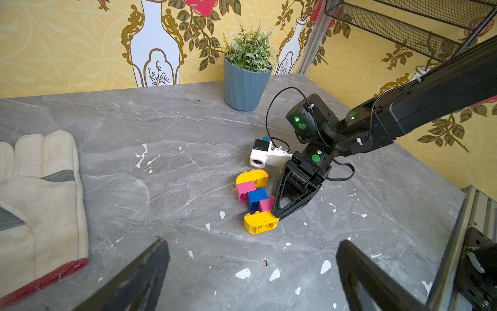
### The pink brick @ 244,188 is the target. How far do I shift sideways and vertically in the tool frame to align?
Left by 10 mm, then down by 107 mm.

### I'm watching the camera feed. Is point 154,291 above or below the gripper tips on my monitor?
Below.

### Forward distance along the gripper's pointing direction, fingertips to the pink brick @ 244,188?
184 mm.

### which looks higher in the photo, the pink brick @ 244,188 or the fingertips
The pink brick @ 244,188.

